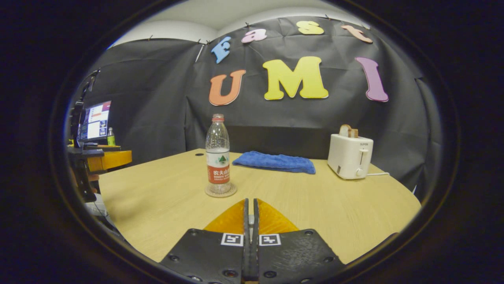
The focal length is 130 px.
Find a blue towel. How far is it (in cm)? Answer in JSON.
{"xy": [284, 163], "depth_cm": 53.3}
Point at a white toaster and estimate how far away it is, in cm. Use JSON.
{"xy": [351, 150], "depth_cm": 32.7}
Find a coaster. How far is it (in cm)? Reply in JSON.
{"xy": [231, 191], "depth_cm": 31.9}
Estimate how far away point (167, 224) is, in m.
0.152
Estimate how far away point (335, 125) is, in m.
0.517
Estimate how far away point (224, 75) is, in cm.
80.7
